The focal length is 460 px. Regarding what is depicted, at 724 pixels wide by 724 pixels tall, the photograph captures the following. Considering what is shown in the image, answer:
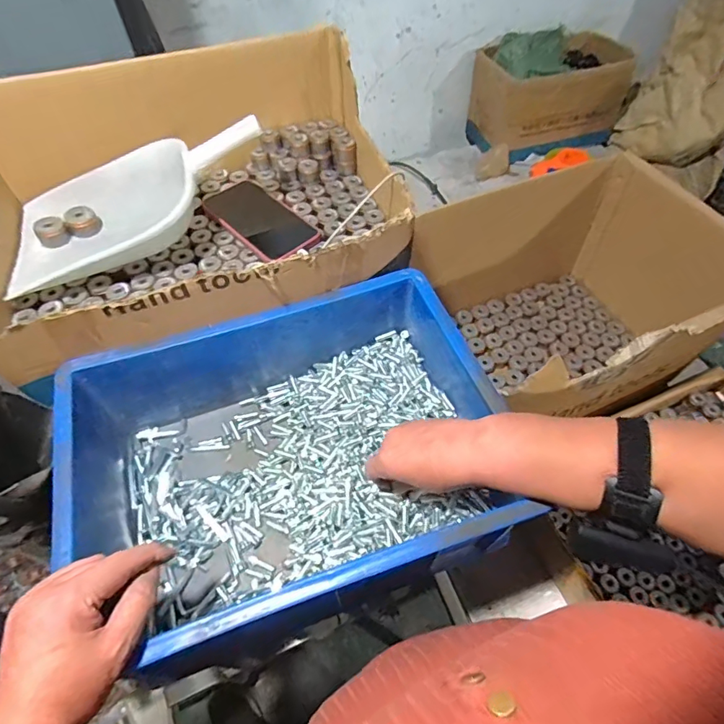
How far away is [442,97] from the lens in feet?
4.317

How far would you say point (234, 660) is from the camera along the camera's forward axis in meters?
1.130

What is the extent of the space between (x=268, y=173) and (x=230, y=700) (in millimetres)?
1195

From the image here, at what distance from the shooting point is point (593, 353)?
0.871 m

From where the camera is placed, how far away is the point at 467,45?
121.8cm

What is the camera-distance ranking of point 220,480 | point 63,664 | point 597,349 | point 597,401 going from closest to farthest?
point 63,664 → point 220,480 → point 597,401 → point 597,349

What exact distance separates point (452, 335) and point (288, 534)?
0.903 ft

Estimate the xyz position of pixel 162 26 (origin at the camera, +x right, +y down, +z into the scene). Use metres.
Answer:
(-0.410, -0.690, 0.948)

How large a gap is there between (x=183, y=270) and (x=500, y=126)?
39.88 inches

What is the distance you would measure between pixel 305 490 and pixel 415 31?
117.2 centimetres

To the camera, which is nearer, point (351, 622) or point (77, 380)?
point (77, 380)

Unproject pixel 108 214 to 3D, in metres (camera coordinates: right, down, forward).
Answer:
(-0.334, -0.194, 0.606)

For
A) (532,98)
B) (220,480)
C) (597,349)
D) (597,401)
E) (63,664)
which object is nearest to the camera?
(63,664)

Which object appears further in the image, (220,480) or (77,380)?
(220,480)

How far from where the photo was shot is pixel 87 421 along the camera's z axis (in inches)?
18.38

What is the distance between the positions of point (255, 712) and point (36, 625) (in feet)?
3.538

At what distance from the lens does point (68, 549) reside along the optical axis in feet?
1.205

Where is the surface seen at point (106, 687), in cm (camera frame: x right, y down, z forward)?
(-16.2, 20.7, 29.4)

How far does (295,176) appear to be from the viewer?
0.651 metres

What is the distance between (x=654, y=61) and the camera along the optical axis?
132.6cm

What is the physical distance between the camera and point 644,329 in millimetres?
897

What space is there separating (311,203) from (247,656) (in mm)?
1097
